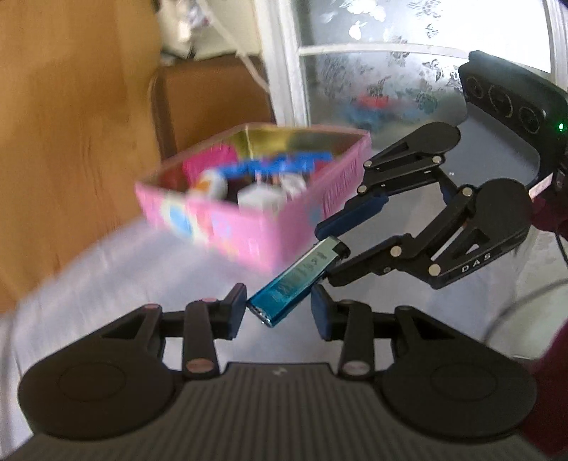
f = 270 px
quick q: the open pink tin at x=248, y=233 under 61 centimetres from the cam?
Yes

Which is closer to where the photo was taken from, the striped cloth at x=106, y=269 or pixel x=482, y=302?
Pixel x=482, y=302, it seems.

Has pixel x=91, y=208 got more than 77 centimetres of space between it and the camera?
No

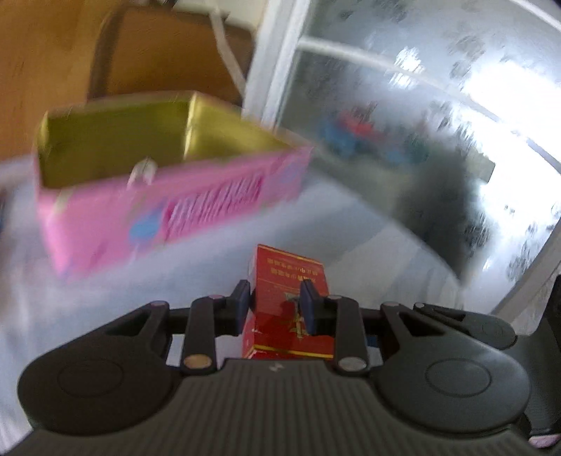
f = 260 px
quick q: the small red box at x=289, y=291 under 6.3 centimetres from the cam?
No

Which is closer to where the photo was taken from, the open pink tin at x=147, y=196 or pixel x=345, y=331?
Pixel x=345, y=331, it seems.

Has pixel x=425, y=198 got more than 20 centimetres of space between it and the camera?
Yes

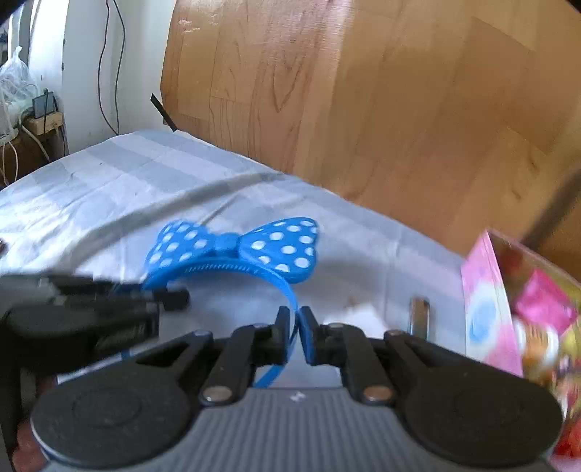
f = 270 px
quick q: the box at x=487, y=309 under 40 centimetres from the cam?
Yes

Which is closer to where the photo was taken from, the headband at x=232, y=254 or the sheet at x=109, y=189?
The headband, it seems.

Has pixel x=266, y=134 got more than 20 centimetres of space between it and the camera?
Yes

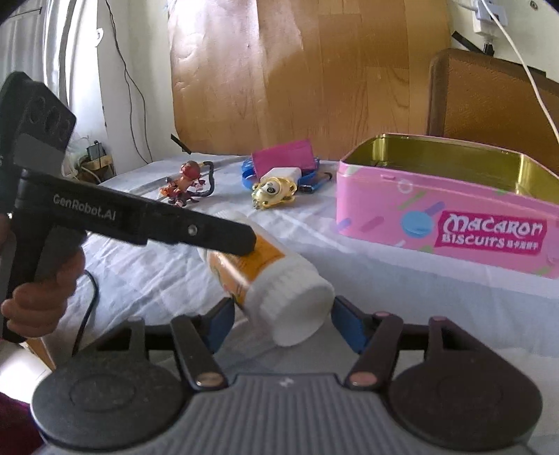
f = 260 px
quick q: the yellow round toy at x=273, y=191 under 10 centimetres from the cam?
No

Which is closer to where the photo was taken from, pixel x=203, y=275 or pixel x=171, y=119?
Pixel x=203, y=275, it seems.

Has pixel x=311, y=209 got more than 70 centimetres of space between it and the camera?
No

